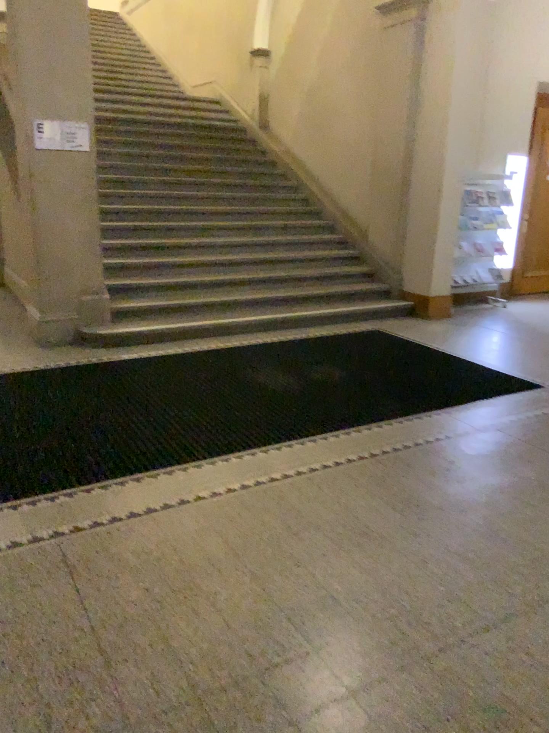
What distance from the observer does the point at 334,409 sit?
3.93 metres

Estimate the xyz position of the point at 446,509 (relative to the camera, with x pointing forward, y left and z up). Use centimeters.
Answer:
(278, -79, -69)

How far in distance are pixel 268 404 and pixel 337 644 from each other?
2162 millimetres

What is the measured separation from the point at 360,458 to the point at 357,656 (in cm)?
145

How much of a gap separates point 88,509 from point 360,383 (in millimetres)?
2305

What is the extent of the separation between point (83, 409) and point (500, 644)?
8.89 feet

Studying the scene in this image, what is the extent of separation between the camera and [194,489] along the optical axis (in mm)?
2889

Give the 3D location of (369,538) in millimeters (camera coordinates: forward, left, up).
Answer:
(2539, -400, -753)

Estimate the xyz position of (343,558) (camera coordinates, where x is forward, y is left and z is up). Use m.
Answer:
(2.40, -0.28, -0.79)

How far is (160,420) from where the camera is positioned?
12.0ft

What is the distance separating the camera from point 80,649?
1.90m

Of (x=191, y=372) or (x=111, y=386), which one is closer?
(x=111, y=386)

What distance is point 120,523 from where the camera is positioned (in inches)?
102

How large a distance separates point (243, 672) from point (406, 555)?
882 millimetres

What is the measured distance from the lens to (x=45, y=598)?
2117 mm

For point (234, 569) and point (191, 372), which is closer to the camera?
point (234, 569)

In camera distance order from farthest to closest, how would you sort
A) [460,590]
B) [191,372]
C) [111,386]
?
[191,372] > [111,386] > [460,590]

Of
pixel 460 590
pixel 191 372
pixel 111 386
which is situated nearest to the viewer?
pixel 460 590

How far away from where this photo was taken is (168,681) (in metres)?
1.79

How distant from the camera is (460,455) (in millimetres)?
3336

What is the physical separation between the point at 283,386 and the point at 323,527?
1.81m

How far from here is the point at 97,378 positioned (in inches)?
172
